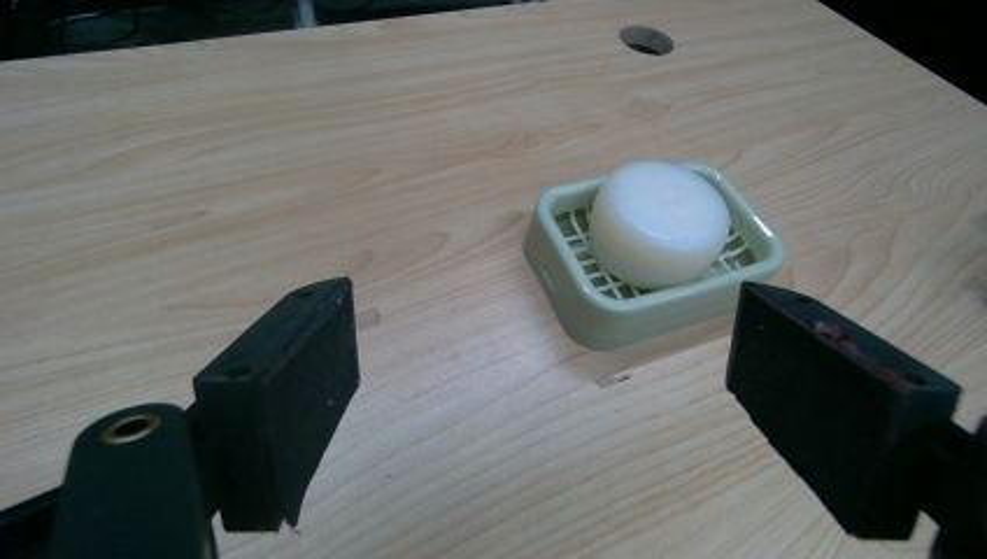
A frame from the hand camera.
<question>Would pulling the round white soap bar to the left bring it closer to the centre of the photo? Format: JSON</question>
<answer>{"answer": "yes"}</answer>
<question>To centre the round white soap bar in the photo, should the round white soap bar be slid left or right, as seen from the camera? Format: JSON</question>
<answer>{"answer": "left"}</answer>
